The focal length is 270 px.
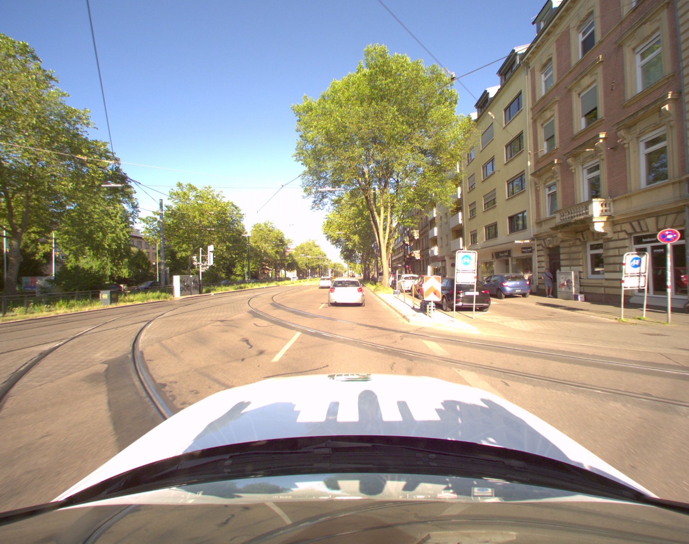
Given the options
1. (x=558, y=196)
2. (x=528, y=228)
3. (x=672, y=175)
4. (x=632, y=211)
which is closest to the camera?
(x=672, y=175)

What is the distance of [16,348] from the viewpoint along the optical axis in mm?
5906

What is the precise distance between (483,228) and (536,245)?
7995 mm

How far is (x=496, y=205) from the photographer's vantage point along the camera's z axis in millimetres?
22325

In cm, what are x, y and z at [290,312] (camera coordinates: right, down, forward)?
(-217, 159, 1078)

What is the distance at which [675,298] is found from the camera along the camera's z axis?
389 inches

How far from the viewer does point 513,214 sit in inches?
811

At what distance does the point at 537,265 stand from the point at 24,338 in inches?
913

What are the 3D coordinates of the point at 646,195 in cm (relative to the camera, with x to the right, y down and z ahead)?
(1202, -300, 1065)

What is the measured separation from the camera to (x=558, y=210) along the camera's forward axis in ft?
46.6

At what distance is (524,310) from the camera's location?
436 inches

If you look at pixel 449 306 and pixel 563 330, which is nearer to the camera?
pixel 563 330

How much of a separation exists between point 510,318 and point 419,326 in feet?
12.3

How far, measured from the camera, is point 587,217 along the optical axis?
12597 millimetres

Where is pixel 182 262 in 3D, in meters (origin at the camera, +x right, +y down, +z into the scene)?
(-44.85, -2.76, 74.76)

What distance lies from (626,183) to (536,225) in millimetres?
5969

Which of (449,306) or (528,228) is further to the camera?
(528,228)

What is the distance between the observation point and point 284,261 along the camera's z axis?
261 ft

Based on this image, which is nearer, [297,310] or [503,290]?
[297,310]

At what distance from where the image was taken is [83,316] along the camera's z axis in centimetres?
1117

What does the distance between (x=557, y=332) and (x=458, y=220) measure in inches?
987

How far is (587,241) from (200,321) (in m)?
18.2

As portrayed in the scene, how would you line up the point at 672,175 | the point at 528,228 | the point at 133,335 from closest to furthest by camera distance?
1. the point at 133,335
2. the point at 672,175
3. the point at 528,228
